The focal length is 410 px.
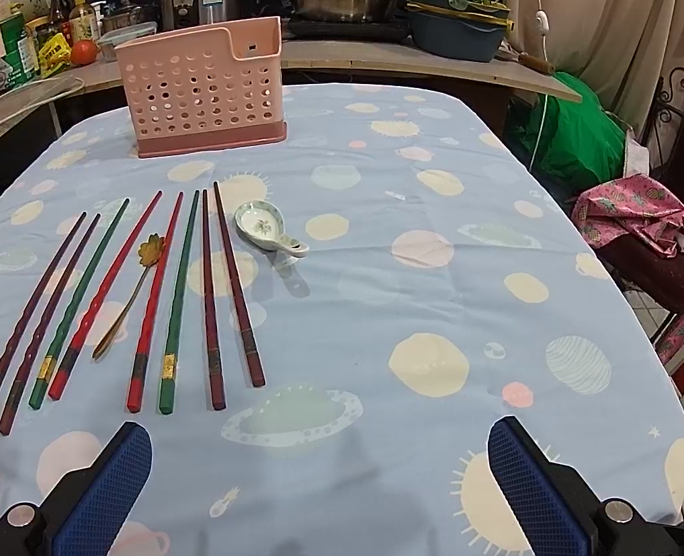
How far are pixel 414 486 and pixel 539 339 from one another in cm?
13.3

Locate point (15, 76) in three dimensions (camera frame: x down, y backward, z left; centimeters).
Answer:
(-49.5, -66.5, 75.1)

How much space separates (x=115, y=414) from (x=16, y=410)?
80mm

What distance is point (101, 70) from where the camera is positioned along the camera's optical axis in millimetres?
744

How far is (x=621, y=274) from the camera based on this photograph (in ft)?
2.909

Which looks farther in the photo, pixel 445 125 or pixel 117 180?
pixel 445 125

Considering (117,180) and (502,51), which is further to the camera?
(502,51)

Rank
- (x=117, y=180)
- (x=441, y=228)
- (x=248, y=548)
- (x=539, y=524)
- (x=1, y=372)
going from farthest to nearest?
(x=117, y=180) → (x=441, y=228) → (x=1, y=372) → (x=248, y=548) → (x=539, y=524)

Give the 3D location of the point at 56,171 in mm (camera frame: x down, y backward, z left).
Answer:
(-149, -444, 374)

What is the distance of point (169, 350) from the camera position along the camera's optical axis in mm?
236

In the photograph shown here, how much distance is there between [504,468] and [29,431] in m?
0.256

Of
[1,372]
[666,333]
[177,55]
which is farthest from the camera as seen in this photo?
[666,333]

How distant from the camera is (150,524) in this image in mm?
160

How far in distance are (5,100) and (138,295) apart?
72.3cm

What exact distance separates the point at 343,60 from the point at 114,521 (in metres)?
0.767

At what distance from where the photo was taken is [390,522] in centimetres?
16.9

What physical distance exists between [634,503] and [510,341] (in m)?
0.133

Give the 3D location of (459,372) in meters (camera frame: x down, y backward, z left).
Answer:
(0.055, -0.235, -0.070)

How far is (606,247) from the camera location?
2.877 ft

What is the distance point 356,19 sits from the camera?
0.823m

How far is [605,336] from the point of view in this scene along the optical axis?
0.256 metres

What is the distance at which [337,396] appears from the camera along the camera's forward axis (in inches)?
8.74

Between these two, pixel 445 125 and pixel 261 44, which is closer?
pixel 261 44
